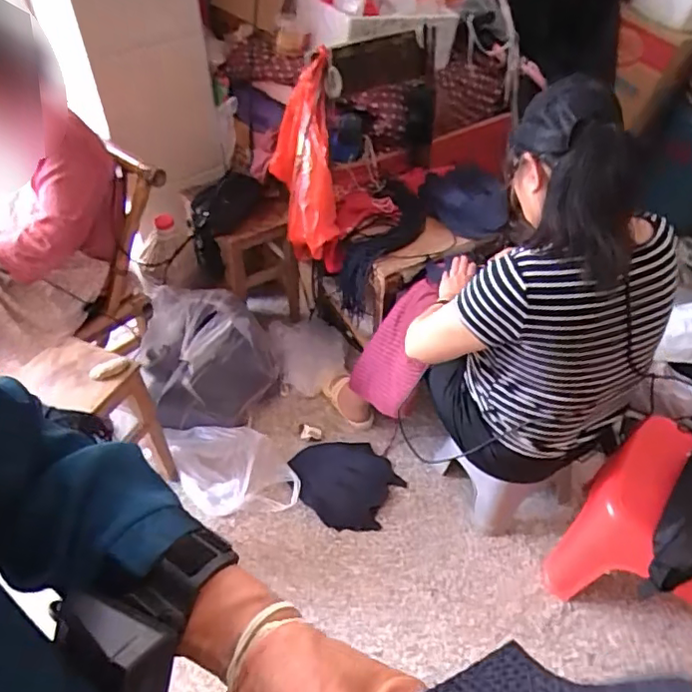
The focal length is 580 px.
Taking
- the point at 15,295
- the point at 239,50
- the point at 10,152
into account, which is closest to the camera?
the point at 10,152

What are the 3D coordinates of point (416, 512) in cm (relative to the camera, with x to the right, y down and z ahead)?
(17.4, 41.1, 144.1)

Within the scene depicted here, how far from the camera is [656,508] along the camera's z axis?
43.18 inches

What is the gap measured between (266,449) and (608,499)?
2.695ft

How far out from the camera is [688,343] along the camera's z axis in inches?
57.35

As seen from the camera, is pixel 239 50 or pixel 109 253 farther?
pixel 239 50

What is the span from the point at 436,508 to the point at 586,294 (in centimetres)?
72.6

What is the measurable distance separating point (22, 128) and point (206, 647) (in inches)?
51.14

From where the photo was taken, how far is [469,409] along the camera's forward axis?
4.003 feet

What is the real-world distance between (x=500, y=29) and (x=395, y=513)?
128.8 centimetres

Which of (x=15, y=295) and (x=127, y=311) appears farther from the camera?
(x=127, y=311)

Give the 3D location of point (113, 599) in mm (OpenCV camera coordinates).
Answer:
(-121, 132, 302)

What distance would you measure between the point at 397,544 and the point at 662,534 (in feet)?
1.874

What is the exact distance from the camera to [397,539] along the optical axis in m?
1.383

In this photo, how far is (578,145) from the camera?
88.6 cm

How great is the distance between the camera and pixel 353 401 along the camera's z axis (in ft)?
5.202

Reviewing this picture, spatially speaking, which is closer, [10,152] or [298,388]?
[10,152]

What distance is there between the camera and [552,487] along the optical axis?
1.426m

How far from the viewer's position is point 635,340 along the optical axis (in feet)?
3.283

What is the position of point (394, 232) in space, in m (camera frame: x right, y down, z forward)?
(0.118, -0.277, 1.425)

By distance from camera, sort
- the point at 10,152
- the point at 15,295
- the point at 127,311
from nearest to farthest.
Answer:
1. the point at 10,152
2. the point at 15,295
3. the point at 127,311

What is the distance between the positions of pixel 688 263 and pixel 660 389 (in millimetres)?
734

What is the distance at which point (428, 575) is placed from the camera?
1.342 metres
